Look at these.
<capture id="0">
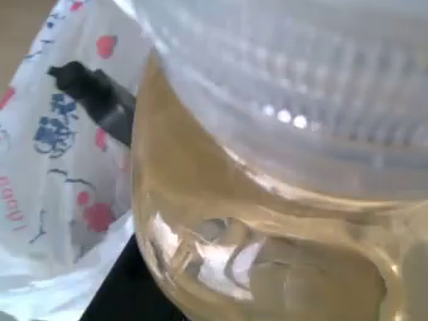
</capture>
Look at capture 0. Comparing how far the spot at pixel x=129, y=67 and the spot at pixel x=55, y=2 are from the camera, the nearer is the spot at pixel x=129, y=67.
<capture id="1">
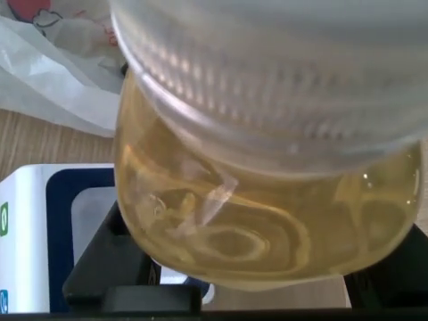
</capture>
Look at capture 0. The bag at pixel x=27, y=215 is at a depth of 469 mm.
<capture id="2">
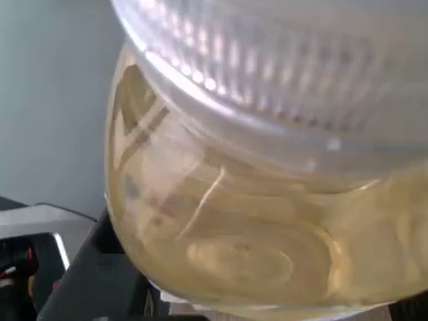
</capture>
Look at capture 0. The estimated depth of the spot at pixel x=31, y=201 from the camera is 472 mm.
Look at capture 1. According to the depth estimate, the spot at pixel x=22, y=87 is 182 mm from the camera.
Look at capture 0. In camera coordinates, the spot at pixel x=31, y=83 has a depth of 450 mm.
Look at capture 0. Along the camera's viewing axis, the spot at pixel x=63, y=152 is 491 mm out.
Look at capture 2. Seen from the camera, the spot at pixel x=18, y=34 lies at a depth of 1382 mm.
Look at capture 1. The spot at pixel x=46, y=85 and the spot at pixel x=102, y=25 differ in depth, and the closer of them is the spot at pixel x=46, y=85.
